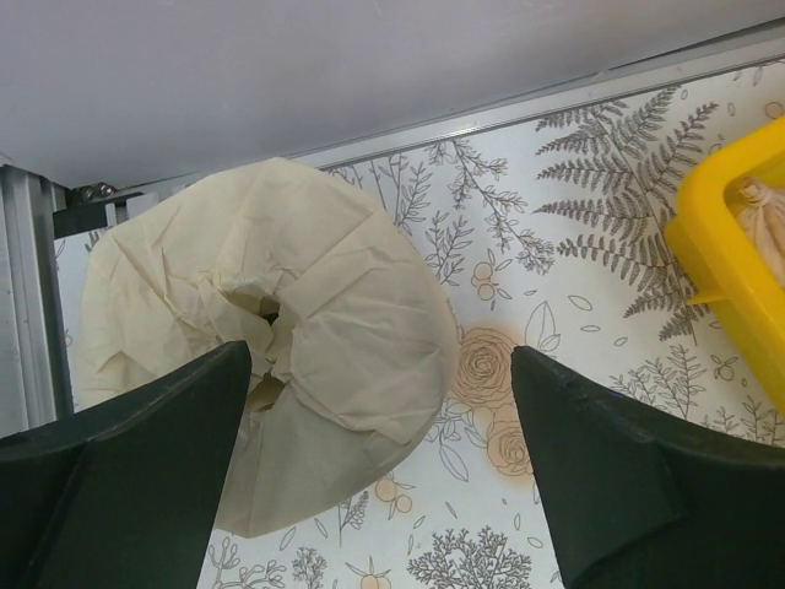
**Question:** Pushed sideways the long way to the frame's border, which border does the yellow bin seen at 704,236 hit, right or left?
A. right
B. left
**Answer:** B

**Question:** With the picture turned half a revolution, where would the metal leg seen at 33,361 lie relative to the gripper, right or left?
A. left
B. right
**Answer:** B

